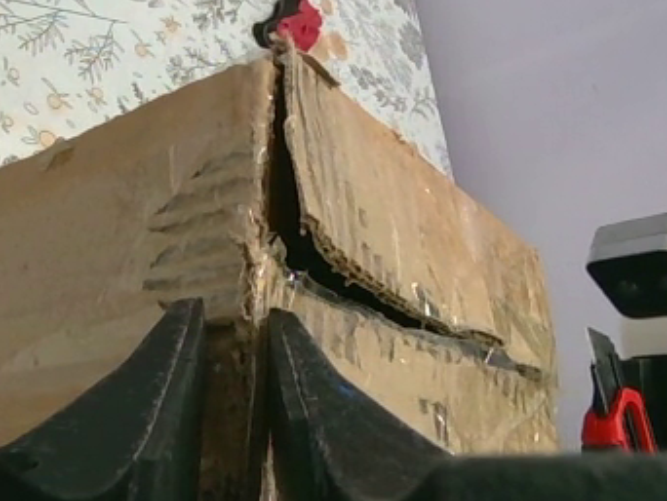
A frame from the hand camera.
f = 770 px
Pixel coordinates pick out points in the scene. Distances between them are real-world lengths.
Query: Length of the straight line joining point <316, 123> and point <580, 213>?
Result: 70.8 centimeters
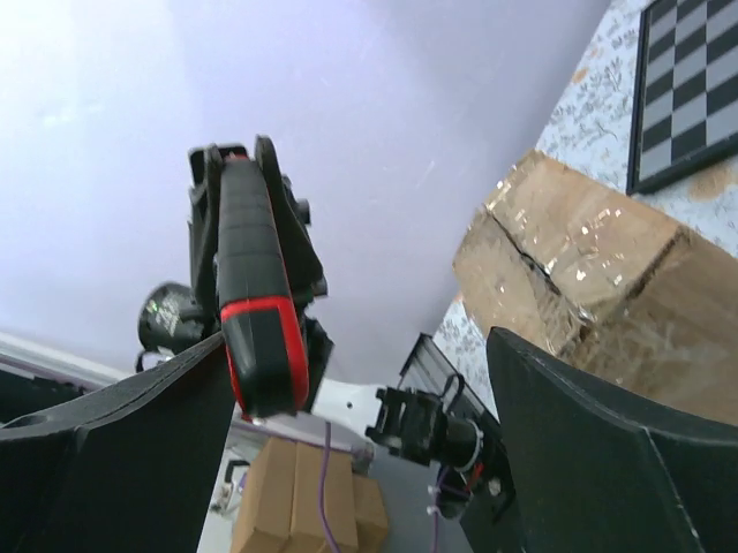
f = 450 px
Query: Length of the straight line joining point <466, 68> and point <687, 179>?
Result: 44.1 centimeters
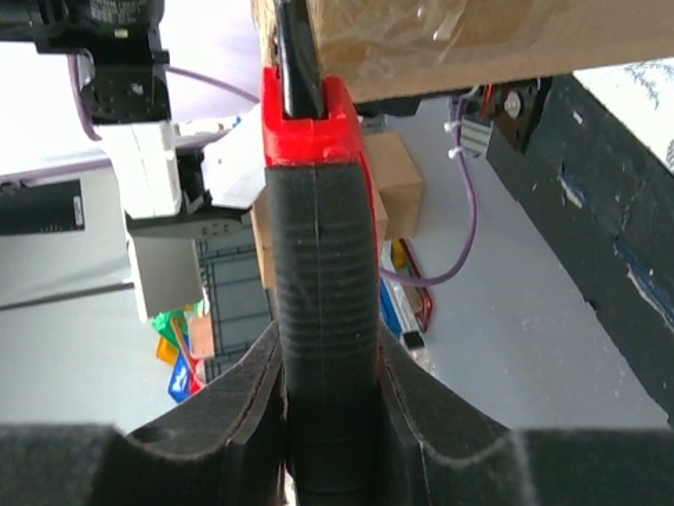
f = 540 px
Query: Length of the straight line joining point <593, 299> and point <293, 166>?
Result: 34.9 centimeters
